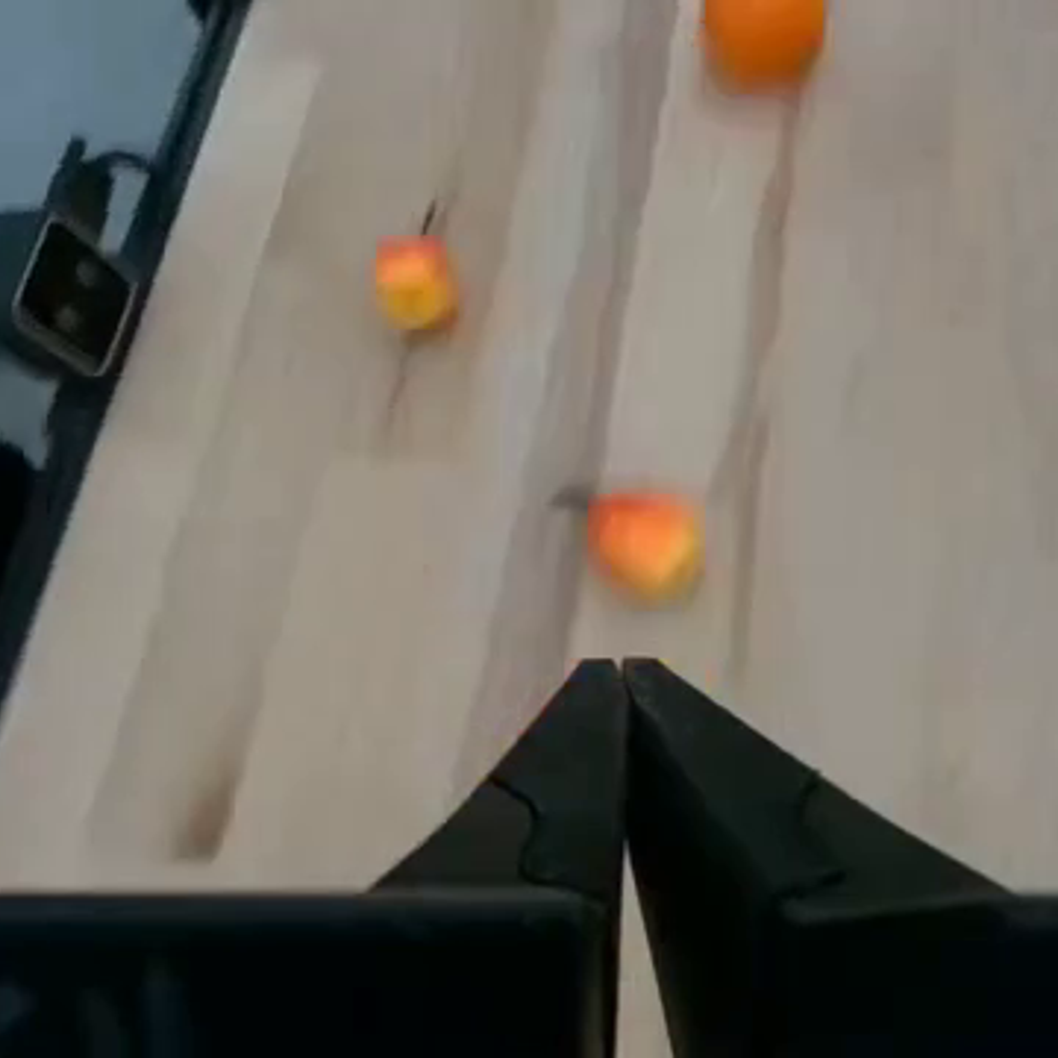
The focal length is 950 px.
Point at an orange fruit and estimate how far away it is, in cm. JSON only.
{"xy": [756, 63], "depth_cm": 31.3}
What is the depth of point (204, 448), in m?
0.327
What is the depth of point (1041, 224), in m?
0.283
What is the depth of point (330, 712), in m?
0.283
